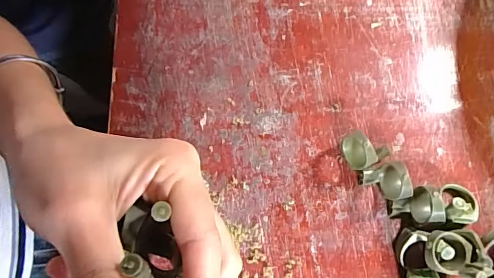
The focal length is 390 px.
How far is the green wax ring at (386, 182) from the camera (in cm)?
23.2
